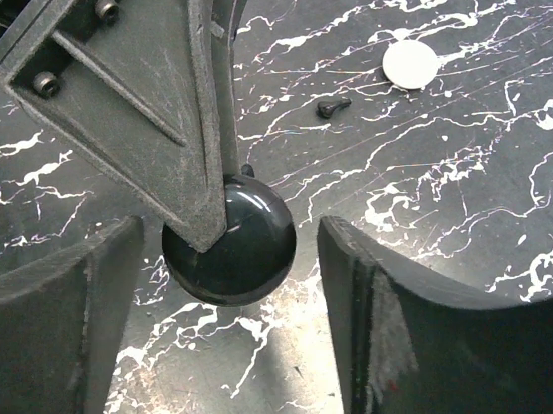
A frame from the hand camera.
1. Relative to the white round puck at x=410, y=63, is the camera's pointing error a leftward one?
yes
2. To grab the glossy black puck at x=231, y=252 from the side while staying clear of the white round puck at x=410, y=63, approach from its right or left side, camera's view?
left
